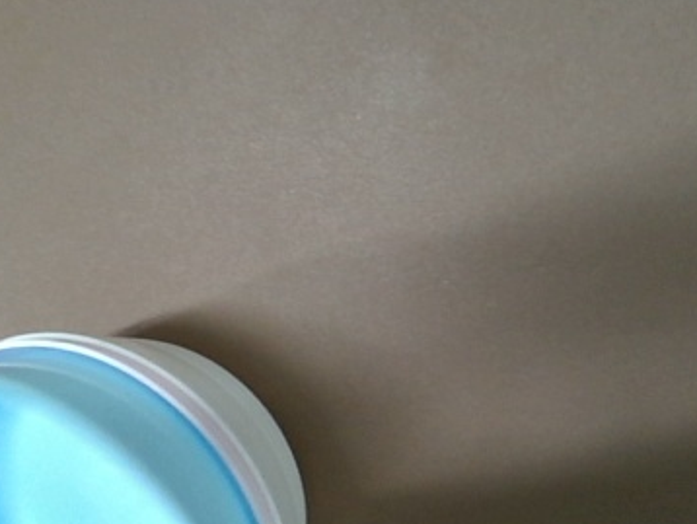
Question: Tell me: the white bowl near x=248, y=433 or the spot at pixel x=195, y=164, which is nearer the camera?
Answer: the white bowl near x=248, y=433

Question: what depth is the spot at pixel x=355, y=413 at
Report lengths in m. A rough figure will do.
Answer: 0.21 m

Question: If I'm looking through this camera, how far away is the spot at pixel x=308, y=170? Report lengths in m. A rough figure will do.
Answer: 0.21 m

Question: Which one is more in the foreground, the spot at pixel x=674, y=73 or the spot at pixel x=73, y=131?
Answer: the spot at pixel x=674, y=73

